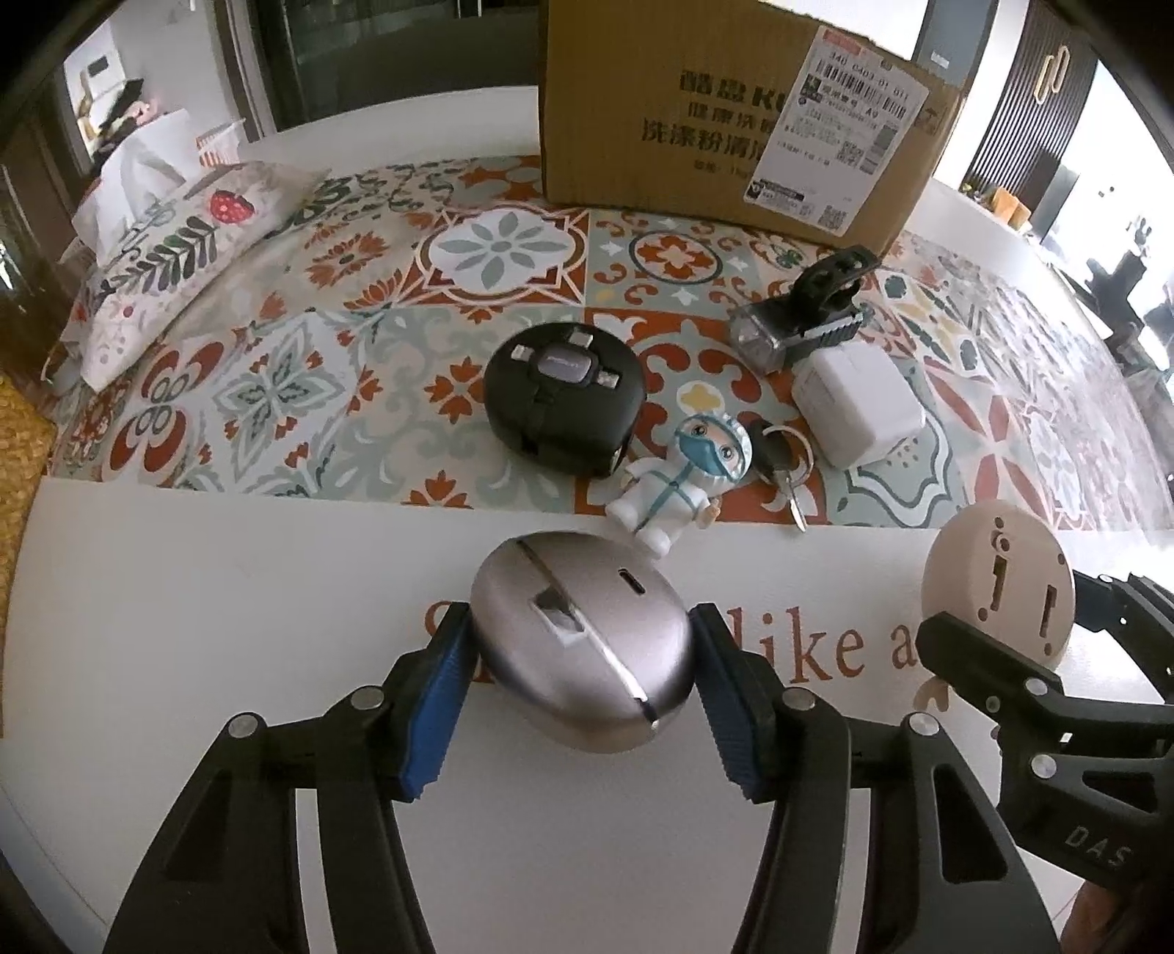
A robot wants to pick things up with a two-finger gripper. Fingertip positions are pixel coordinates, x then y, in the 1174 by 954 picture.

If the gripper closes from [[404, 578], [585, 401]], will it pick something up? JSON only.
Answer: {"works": false, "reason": "finger_hits_object"}

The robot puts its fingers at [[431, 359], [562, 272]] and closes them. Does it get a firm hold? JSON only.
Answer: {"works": false, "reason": "misses"}

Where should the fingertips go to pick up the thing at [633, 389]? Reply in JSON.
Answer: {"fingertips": [[520, 525], [674, 366]]}

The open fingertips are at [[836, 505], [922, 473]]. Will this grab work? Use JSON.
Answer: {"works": false, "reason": "slips"}

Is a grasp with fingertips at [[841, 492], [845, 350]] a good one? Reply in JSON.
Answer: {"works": false, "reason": "blocked"}

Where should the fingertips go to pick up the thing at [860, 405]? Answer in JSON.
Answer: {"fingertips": [[820, 467], [912, 451]]}

